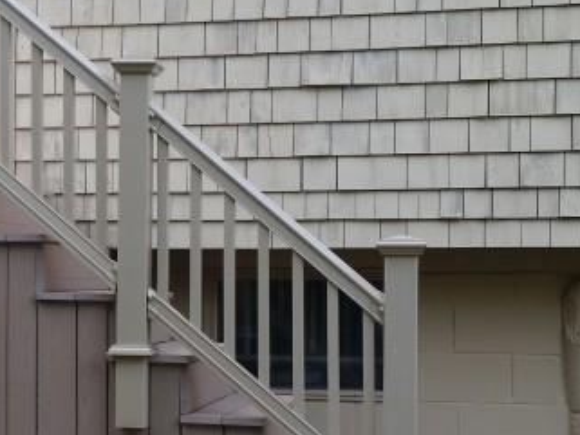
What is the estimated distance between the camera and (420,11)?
245 inches

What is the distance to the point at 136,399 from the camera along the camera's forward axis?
4.48 meters

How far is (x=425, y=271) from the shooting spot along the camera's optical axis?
6.60 meters

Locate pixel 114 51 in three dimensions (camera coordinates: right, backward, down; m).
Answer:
(-0.78, -6.28, -0.74)

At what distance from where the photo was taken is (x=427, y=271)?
662 cm

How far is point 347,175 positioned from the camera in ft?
20.4

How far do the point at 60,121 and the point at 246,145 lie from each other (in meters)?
0.86

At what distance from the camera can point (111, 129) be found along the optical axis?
601 centimetres

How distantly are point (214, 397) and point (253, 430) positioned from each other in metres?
0.37

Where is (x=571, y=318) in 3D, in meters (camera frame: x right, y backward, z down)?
(1.24, -6.56, 0.46)

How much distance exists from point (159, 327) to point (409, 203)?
1.84 m

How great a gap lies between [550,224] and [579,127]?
1.39ft

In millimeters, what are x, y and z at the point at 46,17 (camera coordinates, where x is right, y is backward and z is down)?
(-1090, -6280, -902)

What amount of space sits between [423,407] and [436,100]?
1.44 meters

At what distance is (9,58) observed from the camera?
4730 mm

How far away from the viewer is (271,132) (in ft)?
20.5

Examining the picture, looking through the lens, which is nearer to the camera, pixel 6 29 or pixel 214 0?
pixel 6 29

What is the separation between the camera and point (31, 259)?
15.0 ft

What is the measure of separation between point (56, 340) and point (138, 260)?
0.39 meters
